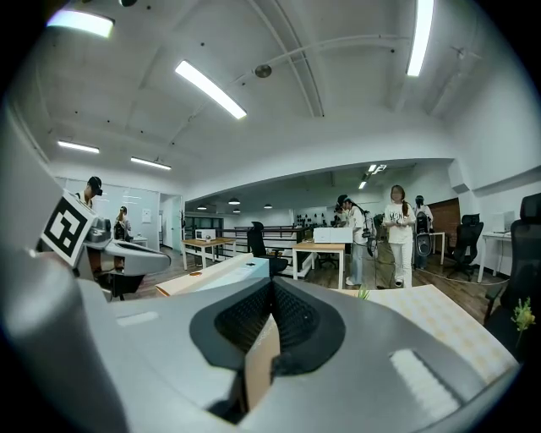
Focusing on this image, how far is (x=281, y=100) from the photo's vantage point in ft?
6.668

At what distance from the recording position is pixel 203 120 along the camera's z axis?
2.409 m

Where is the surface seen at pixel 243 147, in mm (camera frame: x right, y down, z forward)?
(-756, -1778, 3107)

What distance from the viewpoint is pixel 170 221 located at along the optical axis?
477.9 cm

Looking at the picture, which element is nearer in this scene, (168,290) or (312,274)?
(168,290)

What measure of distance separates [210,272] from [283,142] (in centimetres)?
293.4

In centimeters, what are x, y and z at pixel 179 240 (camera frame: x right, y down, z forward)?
(-365.5, 102.5, 432.5)

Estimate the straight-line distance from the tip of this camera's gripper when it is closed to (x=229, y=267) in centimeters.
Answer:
24.4

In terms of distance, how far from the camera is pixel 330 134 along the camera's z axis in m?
2.140

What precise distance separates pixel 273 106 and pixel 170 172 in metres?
4.272

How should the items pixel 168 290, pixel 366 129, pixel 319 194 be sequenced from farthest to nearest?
pixel 319 194, pixel 366 129, pixel 168 290

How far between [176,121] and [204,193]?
2280 millimetres

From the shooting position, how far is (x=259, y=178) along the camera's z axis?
285.9cm

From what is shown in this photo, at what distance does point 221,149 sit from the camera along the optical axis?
3506mm

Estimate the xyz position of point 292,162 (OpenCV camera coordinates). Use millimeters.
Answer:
(421, -1067, 2496)

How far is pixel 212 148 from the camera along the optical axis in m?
3.542

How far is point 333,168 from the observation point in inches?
86.41

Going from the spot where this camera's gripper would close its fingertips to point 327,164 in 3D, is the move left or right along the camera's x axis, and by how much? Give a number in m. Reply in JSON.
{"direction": "right", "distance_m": 1.029}

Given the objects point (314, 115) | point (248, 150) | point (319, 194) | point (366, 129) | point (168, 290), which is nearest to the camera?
point (168, 290)

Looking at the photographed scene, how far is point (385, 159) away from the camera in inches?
65.49

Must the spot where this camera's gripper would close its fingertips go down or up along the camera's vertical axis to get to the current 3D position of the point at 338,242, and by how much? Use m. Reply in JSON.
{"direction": "down", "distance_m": 0.374}

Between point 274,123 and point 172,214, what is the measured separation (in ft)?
17.362

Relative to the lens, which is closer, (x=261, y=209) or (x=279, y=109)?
(x=279, y=109)

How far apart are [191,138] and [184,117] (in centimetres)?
84.7

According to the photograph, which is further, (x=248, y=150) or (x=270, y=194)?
(x=270, y=194)

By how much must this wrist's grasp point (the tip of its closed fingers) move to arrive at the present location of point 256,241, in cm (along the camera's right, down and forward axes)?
(-26.5, 40.7, 203.9)

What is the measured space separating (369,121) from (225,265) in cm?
312.4
